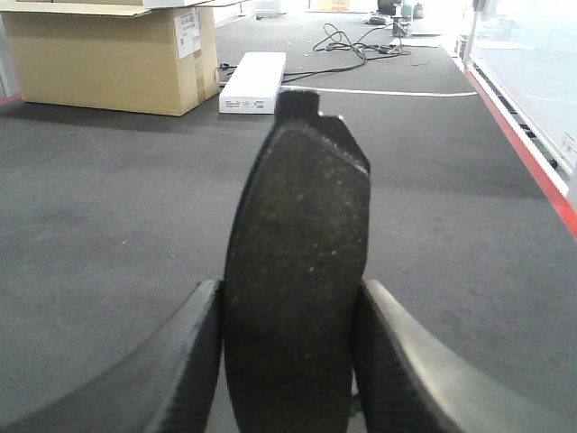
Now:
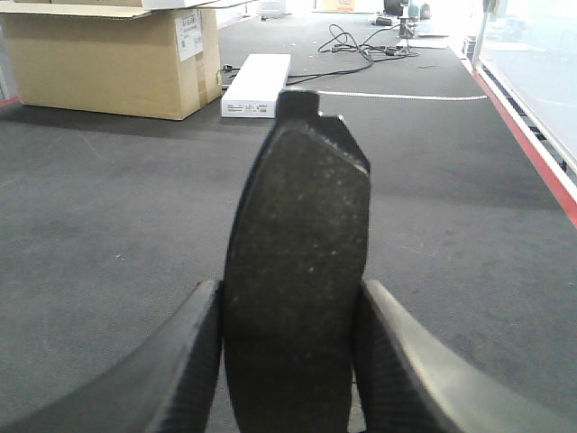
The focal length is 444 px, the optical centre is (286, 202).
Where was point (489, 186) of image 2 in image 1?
[477, 177]
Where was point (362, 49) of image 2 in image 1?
[356, 47]
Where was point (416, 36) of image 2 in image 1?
[408, 35]
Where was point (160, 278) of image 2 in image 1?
[166, 262]
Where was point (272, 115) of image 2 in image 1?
[270, 113]
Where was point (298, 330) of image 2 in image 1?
moved
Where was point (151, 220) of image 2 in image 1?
[155, 209]
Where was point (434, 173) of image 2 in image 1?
[425, 165]
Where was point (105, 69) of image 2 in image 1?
[106, 67]
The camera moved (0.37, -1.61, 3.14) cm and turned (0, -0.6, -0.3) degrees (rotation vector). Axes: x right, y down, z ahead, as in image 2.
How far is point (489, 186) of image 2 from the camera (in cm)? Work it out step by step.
In image 1: (477, 177)
Lens distortion: small
With the camera's turn undone = (477, 177) rotated by (0, 0.6, 0.3) degrees = (483, 178)
Shift in y = 178 − 186 = -8 px, too small to triangulate
Estimated depth ≈ 76.5 cm
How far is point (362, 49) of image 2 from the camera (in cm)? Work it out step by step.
In image 1: (356, 47)
Lens distortion: small
With the camera's turn undone = (356, 47) rotated by (0, 0.6, 0.3) degrees = (362, 47)
Shift in y = 47 − 49 = -2 px, too small to triangulate
Estimated depth ≈ 192.4 cm
